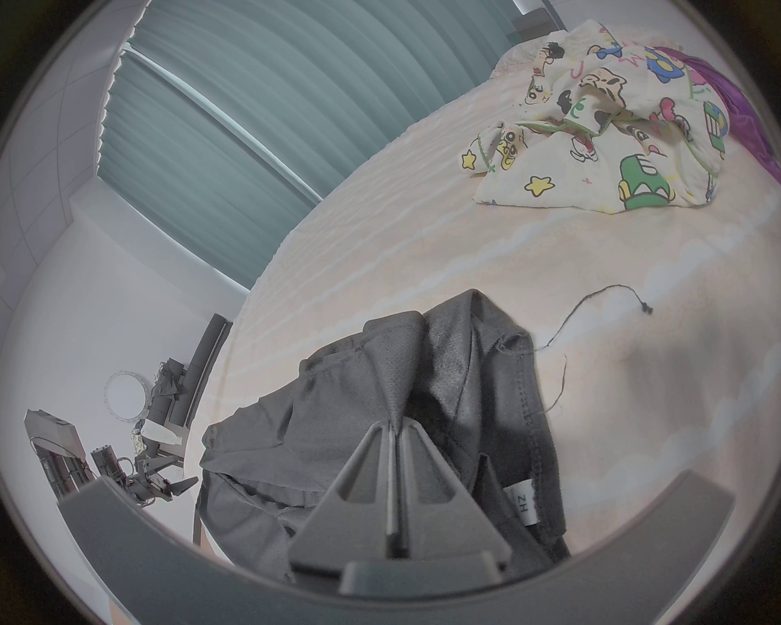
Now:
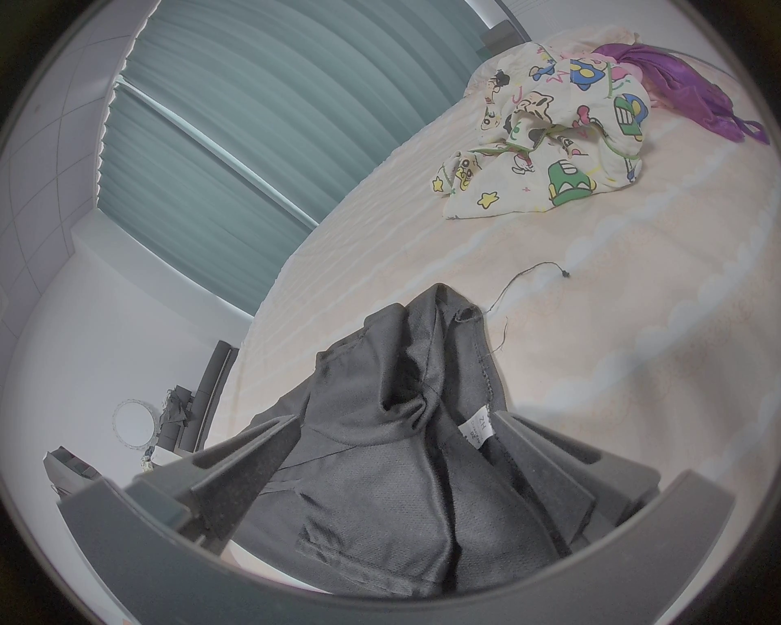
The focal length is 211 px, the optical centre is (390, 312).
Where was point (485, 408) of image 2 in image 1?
[529, 484]
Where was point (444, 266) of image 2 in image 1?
[476, 265]
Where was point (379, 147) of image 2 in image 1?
[394, 124]
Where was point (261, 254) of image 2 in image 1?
[262, 228]
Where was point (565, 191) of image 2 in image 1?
[641, 194]
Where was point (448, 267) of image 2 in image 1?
[482, 268]
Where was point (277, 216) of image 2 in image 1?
[280, 188]
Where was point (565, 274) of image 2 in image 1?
[646, 307]
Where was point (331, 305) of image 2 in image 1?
[327, 294]
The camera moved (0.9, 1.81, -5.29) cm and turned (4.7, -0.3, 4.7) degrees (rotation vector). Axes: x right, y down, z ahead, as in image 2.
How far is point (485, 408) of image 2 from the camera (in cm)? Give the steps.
In image 1: (529, 484)
Lens distortion: too large to triangulate
Depth ≈ 11.0 cm
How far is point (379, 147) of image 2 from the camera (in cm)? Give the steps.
In image 1: (394, 124)
Lens distortion: too large to triangulate
Depth ≈ 114.3 cm
